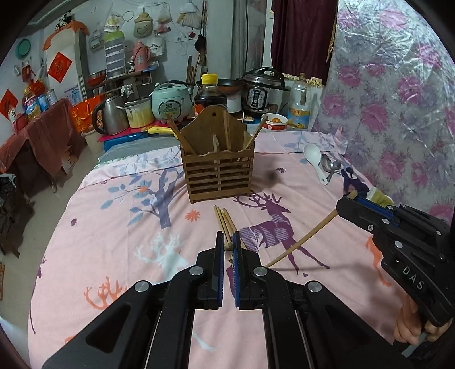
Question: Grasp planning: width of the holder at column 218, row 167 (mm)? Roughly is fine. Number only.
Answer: 142

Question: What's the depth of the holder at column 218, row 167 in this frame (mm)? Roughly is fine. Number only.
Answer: 350

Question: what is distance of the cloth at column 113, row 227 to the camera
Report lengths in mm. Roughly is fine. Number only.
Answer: 320

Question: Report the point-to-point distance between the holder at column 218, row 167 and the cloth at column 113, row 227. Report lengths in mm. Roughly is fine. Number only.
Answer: 266

